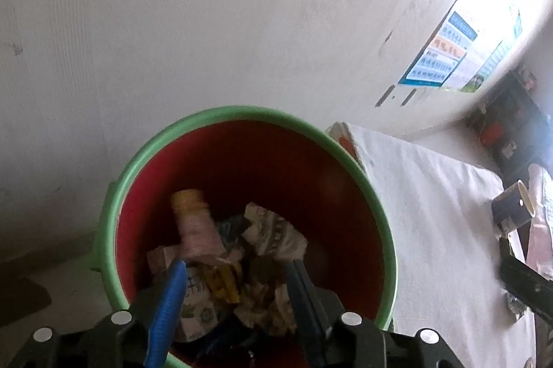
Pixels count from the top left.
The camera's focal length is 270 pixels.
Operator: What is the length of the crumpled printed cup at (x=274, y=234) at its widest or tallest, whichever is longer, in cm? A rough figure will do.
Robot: 7 cm
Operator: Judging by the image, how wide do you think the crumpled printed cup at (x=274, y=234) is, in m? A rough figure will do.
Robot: 0.05 m
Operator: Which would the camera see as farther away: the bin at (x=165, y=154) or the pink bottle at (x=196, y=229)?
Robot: the pink bottle
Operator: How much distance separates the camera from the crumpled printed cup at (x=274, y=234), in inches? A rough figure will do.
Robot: 12 in
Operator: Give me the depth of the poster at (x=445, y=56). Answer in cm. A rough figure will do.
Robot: 57 cm
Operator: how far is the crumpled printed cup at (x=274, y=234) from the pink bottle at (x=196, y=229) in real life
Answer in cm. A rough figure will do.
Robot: 9 cm
